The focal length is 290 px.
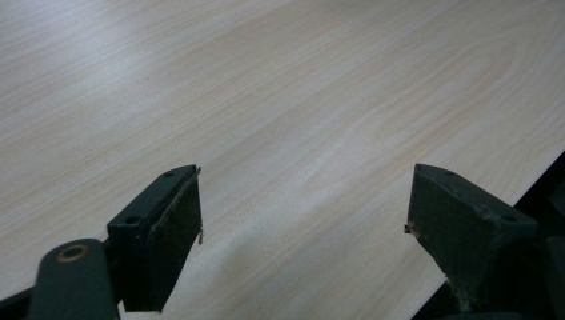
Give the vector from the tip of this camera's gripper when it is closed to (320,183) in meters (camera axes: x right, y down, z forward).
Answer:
(0.009, 0.004, 0.030)

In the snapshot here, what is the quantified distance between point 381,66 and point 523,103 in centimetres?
8.3

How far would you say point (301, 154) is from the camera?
0.497 feet

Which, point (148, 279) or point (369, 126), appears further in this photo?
point (369, 126)

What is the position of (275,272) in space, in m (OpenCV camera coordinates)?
(-0.003, 0.048, 0.122)

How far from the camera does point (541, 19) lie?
0.20m

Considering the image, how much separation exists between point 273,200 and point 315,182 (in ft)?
0.07

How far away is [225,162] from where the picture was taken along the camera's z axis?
15.0cm

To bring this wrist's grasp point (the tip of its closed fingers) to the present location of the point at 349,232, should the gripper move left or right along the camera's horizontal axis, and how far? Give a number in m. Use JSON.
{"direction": "right", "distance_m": 0.021}

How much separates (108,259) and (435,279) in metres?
0.12

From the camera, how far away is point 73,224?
133 millimetres

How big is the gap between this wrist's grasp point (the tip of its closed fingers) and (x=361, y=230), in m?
0.04

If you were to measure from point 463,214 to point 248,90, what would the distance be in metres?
0.13

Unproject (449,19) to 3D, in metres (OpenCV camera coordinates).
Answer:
(0.120, -0.101, 0.206)

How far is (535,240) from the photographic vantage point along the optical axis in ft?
0.21

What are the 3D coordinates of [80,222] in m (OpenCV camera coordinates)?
(-0.094, 0.029, 0.134)

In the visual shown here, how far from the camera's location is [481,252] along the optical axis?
0.07m

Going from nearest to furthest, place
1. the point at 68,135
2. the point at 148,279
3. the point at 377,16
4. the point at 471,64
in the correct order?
the point at 148,279 → the point at 68,135 → the point at 471,64 → the point at 377,16

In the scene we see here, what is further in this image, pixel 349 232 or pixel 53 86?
pixel 53 86

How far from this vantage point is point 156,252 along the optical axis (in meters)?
0.07

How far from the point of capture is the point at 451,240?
7.9 centimetres

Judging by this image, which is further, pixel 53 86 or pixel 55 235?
pixel 53 86

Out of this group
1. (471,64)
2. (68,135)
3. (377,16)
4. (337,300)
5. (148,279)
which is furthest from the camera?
(377,16)

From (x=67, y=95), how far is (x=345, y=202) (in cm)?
17.5

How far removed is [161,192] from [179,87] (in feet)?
0.38

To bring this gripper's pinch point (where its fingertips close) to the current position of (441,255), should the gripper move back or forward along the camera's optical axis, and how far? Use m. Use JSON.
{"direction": "back", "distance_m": 0.030}

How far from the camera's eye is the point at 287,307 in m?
0.12
